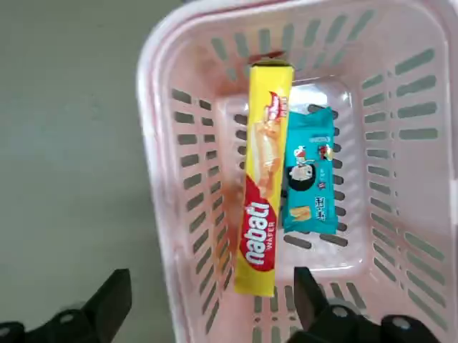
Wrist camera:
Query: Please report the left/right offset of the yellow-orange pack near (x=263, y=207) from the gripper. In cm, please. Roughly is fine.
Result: Probably 4 cm to the right.
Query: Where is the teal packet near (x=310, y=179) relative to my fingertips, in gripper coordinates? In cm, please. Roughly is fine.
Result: Shift 9 cm to the right, 3 cm up and 13 cm forward.
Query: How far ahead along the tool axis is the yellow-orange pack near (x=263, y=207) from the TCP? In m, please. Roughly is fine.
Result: 0.07 m from the fingertips.
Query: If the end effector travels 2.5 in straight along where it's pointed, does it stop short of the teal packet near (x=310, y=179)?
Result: Yes
